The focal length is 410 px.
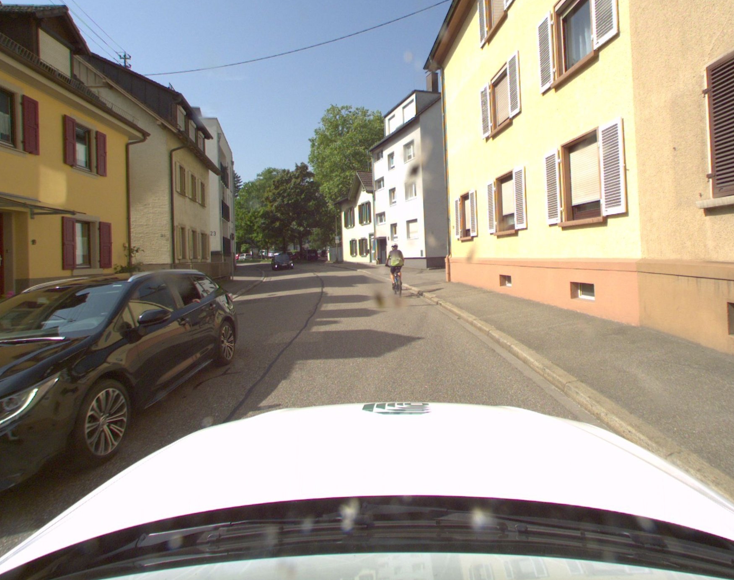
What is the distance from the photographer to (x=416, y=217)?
93.0ft

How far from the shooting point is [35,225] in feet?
32.9

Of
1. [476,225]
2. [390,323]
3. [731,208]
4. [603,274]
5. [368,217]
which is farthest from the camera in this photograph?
[368,217]

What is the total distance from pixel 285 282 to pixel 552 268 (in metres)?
17.5

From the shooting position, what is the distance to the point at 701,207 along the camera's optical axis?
14.7ft

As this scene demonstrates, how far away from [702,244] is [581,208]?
135 inches

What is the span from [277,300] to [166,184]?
24.2ft

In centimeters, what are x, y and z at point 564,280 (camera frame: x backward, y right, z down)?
(-799, 400, -19)

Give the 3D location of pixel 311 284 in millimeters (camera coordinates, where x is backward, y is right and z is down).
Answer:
(-20081, -2659, -330)

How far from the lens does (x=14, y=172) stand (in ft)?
30.7

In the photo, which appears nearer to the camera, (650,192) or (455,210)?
(650,192)

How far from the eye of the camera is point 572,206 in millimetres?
7883

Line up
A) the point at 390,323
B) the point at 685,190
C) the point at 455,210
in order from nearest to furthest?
the point at 685,190 → the point at 390,323 → the point at 455,210

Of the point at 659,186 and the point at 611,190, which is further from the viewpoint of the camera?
the point at 611,190

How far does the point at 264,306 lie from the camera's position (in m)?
13.1

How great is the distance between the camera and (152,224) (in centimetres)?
1692

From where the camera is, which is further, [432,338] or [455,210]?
[455,210]

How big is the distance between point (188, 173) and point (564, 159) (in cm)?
1776

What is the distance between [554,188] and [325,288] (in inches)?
434

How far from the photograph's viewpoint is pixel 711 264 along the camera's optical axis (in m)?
4.50

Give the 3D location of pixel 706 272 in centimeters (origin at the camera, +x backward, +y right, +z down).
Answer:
(-455, 400, -20)

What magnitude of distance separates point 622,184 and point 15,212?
41.8 ft

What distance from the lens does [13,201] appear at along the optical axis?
9.28 metres
